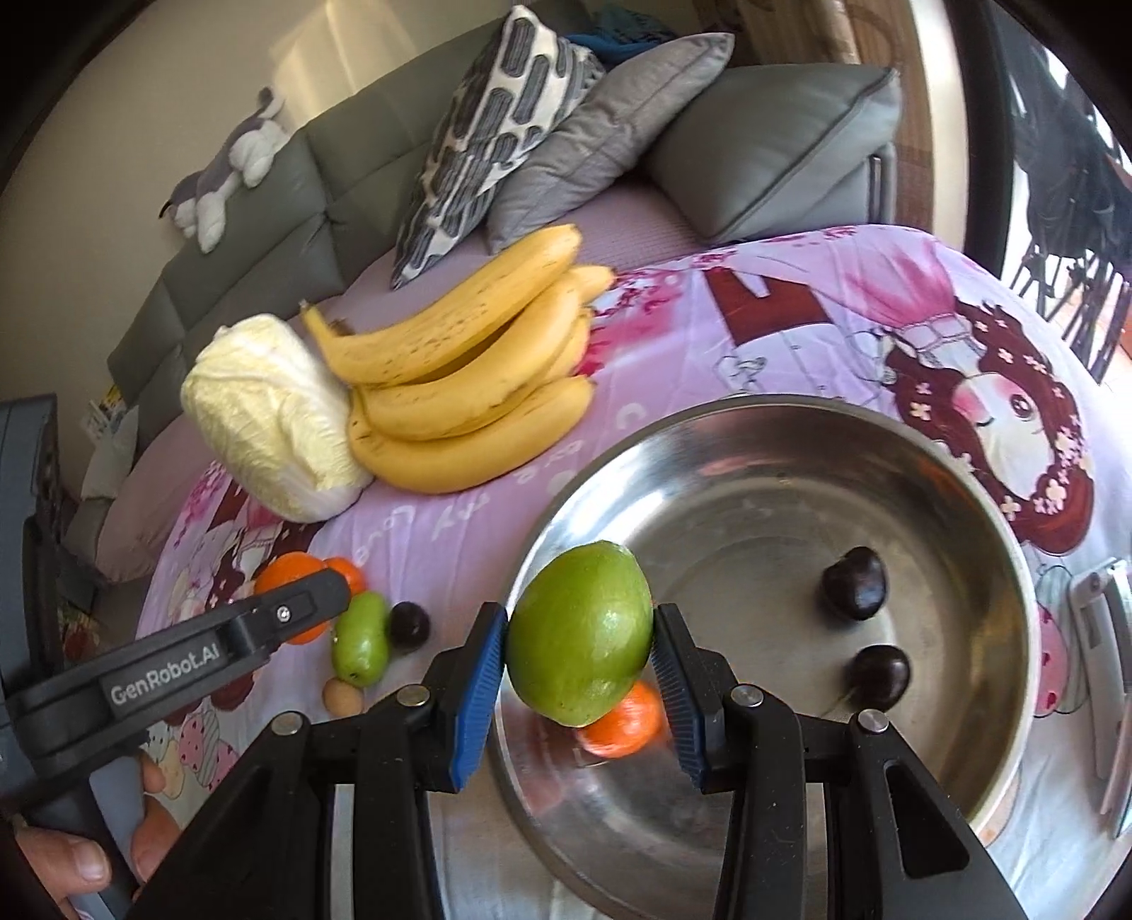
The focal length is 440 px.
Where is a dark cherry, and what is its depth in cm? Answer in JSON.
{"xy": [409, 625], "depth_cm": 21.7}
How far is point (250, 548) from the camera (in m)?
0.338
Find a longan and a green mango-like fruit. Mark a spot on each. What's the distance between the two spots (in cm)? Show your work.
Longan: at (342, 698), depth ≈ 20.5 cm
Green mango-like fruit: at (581, 630), depth ≈ 10.3 cm
Offset in the image plane ≈ 15.7 cm
Depth offset = 20.5 − 10.3 = 10.2 cm
Total distance = √(offset in the image plane² + depth offset²) = √(15.7² + 10.2²) = 18.7 cm
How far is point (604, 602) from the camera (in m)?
0.106
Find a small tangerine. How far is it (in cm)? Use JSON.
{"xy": [627, 729], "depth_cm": 14.2}
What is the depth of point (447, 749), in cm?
6.6
